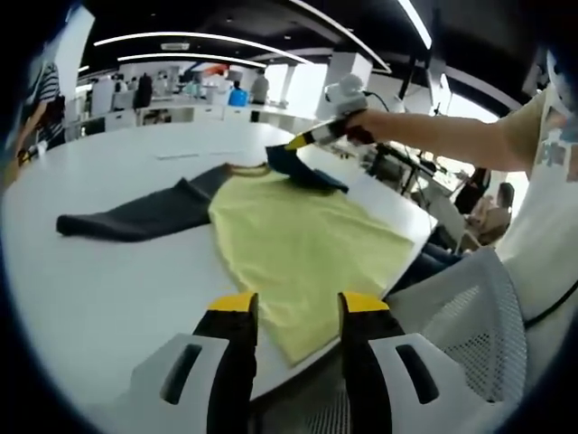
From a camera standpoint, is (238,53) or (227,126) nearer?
(227,126)

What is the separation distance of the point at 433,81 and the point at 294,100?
17.086ft

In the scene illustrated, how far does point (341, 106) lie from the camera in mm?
304

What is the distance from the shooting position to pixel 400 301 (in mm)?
222

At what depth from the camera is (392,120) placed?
280 millimetres

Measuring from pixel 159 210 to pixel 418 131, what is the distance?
462mm

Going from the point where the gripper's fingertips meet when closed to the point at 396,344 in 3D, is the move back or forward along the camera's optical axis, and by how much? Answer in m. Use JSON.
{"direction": "back", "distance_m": 0.068}

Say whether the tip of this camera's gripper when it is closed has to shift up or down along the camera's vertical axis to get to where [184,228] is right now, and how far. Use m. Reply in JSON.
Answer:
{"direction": "up", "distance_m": 0.028}

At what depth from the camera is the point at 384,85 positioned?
3.595 metres

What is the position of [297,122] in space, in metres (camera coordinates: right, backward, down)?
(0.014, -2.921, -1.498)

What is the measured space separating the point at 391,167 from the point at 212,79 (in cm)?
528.4

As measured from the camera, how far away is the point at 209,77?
4.125 m

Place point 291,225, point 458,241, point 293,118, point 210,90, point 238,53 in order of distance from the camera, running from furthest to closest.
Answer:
point 238,53 > point 293,118 > point 210,90 > point 458,241 > point 291,225

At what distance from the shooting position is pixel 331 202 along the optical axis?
1.458 feet

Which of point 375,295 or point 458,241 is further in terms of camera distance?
point 458,241

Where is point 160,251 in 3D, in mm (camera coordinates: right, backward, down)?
(-183, -206, 51)

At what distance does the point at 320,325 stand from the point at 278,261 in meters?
0.104

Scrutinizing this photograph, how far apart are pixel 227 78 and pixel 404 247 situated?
568.5cm

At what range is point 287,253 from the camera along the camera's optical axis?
0.273m

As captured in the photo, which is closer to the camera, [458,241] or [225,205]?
[225,205]

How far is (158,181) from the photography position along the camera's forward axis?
0.339 m

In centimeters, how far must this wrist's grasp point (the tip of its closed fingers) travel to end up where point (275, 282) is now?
11.0

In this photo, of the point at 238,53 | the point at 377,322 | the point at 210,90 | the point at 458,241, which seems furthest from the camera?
the point at 238,53

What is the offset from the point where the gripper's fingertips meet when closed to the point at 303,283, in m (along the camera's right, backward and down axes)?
(0.012, -0.111, 0.039)

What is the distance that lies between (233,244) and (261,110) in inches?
108.50

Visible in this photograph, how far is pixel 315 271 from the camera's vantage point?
0.257 meters

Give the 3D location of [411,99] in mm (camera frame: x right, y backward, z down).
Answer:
(2604, -3224, -2579)
